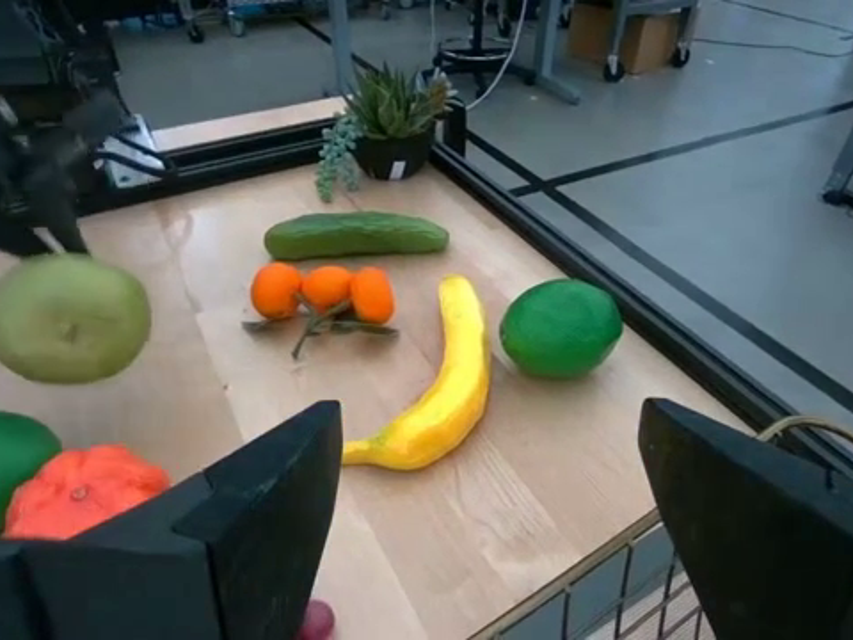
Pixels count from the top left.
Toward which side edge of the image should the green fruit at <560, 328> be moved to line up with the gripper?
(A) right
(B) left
B
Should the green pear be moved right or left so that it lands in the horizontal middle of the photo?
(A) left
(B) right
B
